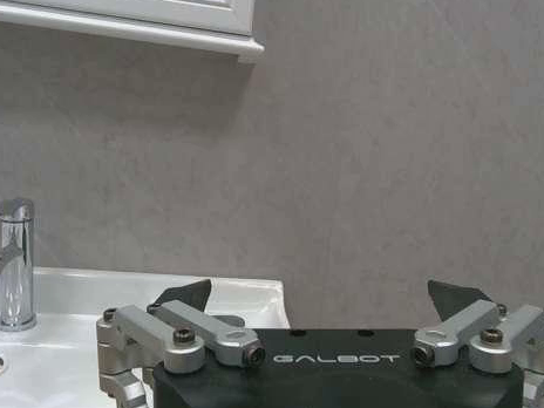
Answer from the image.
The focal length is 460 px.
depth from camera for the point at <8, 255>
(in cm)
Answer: About 63.1 centimetres.
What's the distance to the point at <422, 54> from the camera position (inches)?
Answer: Looks like 29.6 inches.
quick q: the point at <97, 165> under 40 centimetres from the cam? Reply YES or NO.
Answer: NO
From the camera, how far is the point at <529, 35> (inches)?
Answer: About 30.0 inches from the camera.
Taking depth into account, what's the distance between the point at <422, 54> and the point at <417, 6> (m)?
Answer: I'd say 0.079 metres.
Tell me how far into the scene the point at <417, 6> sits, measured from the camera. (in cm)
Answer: I'd estimate 73.4 centimetres.
